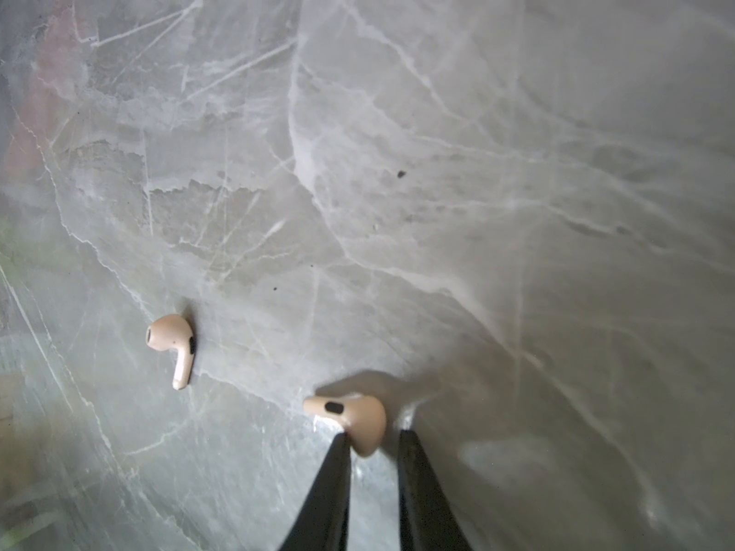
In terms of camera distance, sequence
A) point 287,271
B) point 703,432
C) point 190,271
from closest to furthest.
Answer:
1. point 703,432
2. point 287,271
3. point 190,271

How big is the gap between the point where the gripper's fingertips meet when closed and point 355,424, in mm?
9

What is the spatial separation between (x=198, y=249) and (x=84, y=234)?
107mm

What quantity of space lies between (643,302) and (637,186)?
0.082ft

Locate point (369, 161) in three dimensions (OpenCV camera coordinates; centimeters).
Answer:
(0.1, -3.5, 10.2)

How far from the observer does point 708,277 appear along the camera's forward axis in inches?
2.60

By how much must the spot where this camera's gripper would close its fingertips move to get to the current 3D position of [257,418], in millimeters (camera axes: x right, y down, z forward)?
(-46, 4, 32)

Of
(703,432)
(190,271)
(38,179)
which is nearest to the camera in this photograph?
(703,432)

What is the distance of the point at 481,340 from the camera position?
0.087 metres

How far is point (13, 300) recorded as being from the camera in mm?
243

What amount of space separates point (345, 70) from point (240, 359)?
0.365 feet

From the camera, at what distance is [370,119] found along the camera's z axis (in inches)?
3.98

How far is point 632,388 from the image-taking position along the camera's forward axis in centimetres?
7.2

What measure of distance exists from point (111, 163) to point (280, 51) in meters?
0.124

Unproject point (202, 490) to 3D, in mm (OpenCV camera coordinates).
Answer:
(-77, 93, 144)

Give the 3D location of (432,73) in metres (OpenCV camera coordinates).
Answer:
(0.019, -0.056, 0.091)

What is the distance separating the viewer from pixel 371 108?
0.101 meters

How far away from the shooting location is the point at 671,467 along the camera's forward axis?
7.0cm

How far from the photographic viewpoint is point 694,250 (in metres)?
0.067

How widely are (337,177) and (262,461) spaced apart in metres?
0.109

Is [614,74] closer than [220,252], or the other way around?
[614,74]

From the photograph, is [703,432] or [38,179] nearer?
[703,432]

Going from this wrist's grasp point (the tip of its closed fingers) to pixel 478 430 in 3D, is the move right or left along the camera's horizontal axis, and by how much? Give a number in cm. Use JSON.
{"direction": "right", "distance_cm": 3.0}

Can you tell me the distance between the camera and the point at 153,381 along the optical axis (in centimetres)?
16.0

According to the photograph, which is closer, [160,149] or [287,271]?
[287,271]

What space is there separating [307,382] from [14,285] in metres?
0.280

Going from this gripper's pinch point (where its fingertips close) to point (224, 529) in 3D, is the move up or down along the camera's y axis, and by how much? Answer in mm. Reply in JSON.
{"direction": "down", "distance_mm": 55}
